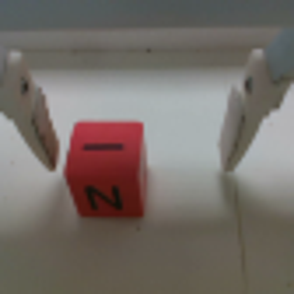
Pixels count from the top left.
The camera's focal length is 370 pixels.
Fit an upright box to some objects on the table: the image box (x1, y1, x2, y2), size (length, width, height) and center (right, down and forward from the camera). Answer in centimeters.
1. red cube: [63, 122, 147, 217], [3.6, 3.3, 3.6], [-1.8, 1.3, 18.7] cm

